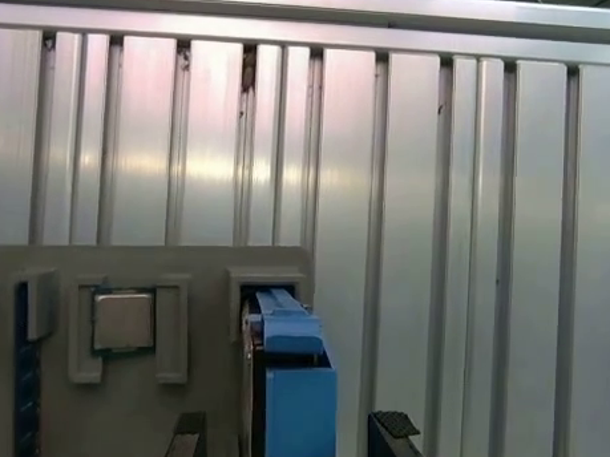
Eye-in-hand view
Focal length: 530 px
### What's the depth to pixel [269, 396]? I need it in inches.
5.9 inches.

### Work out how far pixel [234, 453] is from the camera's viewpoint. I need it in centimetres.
29.7 centimetres.

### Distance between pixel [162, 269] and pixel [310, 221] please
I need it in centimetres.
9.1 centimetres.

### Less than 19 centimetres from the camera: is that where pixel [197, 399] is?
No.

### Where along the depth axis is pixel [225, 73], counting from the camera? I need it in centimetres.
31.2 centimetres.

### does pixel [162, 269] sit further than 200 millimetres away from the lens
Yes.

